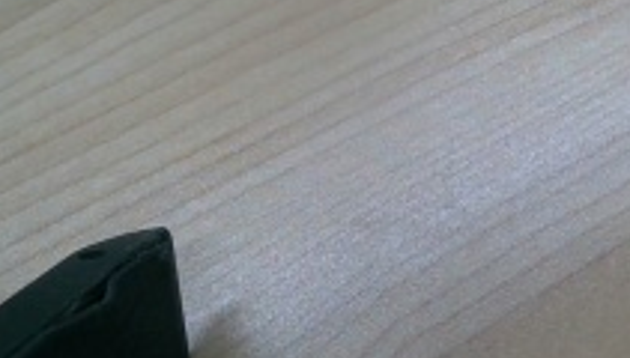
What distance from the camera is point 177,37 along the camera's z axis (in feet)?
0.437

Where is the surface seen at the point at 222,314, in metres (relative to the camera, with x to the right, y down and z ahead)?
(-0.014, 0.021, 0.104)

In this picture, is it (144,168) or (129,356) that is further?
(144,168)

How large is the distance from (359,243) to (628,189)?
1.84 inches

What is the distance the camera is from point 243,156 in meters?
0.118

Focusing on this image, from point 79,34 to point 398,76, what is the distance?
63 millimetres

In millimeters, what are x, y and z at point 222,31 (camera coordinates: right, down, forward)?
(-17, -29, 133)

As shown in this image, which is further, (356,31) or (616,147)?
(356,31)

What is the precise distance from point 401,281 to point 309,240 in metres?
0.017

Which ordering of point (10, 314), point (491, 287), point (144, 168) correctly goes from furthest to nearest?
point (144, 168) > point (491, 287) > point (10, 314)

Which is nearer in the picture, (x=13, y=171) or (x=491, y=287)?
(x=491, y=287)

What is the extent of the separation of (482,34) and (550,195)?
37 millimetres

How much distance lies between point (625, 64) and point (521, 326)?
2.21 inches

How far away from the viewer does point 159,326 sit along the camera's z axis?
8.3 centimetres

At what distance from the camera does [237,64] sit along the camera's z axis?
5.03 inches

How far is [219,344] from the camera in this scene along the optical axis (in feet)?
0.334

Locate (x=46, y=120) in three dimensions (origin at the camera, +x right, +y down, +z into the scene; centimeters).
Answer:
(-4.7, -1.0, 12.7)

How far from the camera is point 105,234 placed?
0.374 feet

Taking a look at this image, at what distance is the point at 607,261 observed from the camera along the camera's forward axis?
9.8cm

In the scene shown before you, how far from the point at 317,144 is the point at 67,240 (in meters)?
0.044

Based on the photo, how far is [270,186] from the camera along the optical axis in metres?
0.114

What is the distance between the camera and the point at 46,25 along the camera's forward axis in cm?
13.9

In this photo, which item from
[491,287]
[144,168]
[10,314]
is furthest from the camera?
[144,168]
